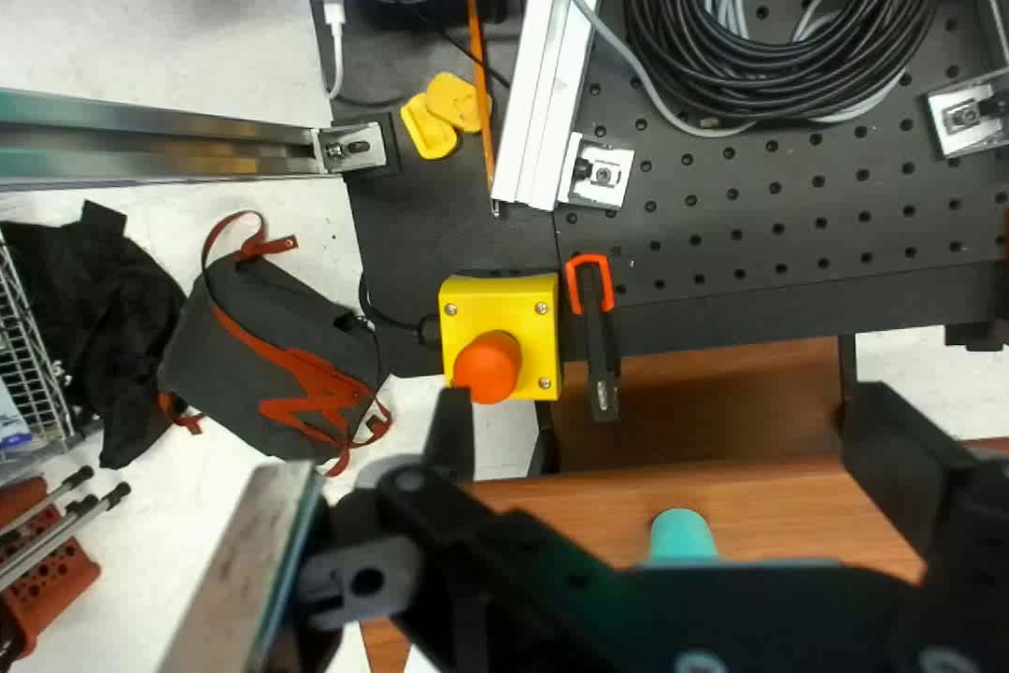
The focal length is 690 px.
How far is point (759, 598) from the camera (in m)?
0.089
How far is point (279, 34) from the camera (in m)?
1.170
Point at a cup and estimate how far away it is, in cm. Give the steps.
Pixel: (681, 538)
Edge pixels: (650, 537), (712, 535)
Span in pixels = sqrt((712 - 650)**2 + (537 - 535)**2) = 62 px
Real span ~ 3.9 cm
Depth = focal length * real span / span in pixels = 690 * 3.9 / 62 = 43.4 cm
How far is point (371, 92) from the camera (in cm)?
45.4
